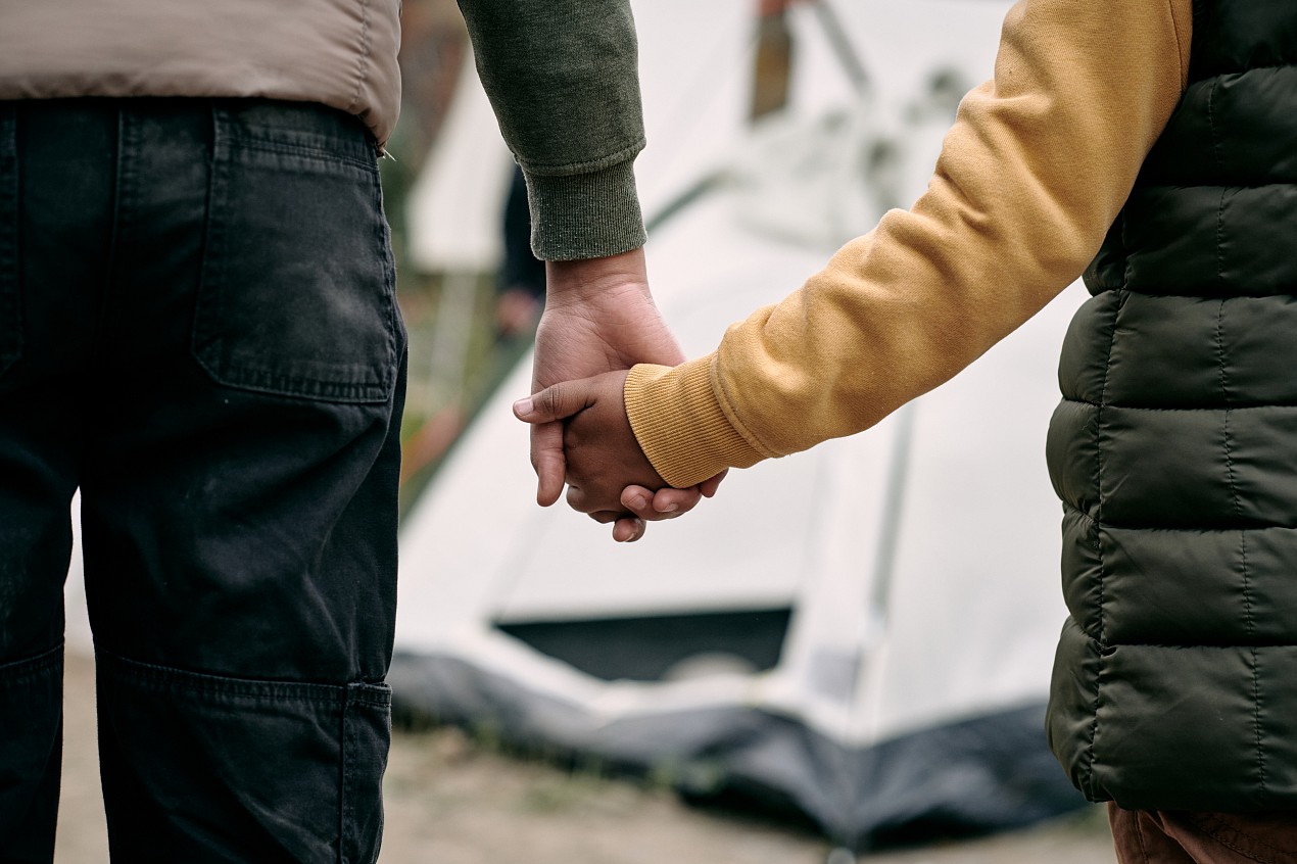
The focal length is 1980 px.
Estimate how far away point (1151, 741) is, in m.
0.997
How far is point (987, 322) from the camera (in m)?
1.040
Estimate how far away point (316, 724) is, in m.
0.940
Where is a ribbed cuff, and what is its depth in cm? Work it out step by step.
Position in the image: (683, 423)
Endpoints: (638, 366), (721, 470)
Span in the image = √((721 - 638)² + (470 - 366)²) = 133 px
Physical span ≈ 7.8 cm
Distance = focal length · physical span / span in the image = 1980 · 7.8 / 133 = 116.1 cm
